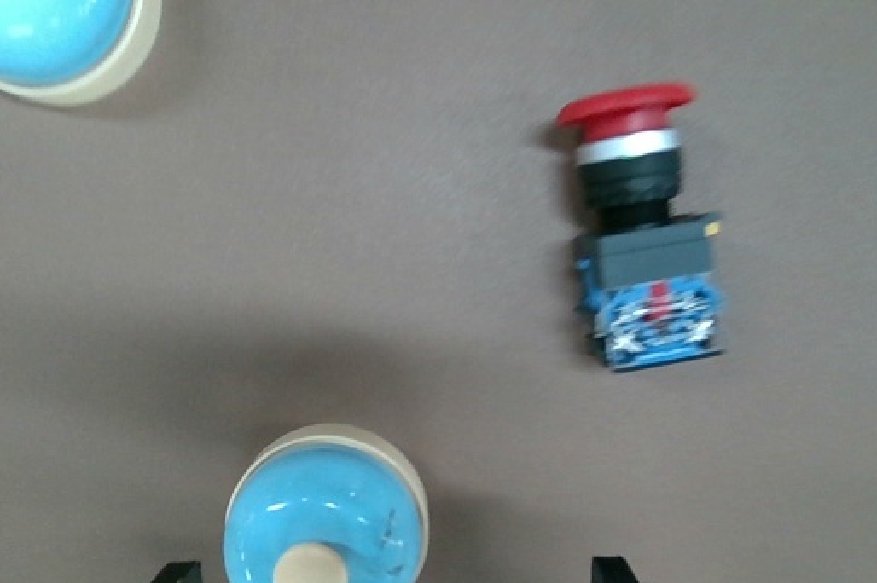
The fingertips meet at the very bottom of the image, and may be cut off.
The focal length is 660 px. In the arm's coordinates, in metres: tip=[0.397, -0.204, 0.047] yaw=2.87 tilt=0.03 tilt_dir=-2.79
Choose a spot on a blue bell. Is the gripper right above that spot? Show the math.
Blue bell: pixel (328, 512)
Spot straight below the gripper: (399, 533)
Error right in the image ≈ -0.020 m
Error up in the image ≈ 0.007 m
Image right, in the arm's axes = (cos(yaw), sin(yaw)) = (cos(2.87), sin(2.87)) = (-0.963, 0.268)
Image up, in the arm's axes = (-sin(yaw), cos(yaw)) = (-0.268, -0.963)
Move = error right * image right + error up * image up = -0.020 * (-0.963, 0.268) + 0.007 * (-0.268, -0.963) = (0.017, -0.012) m
Target = tip + move = (0.397, -0.204) + (0.017, -0.012) = (0.414, -0.216) m
Length of the move = sqrt(0.017^2 + (-0.012)^2) = 0.021 m
Lined up (within 0.02 m)? 0.021 >= 0.02, so no
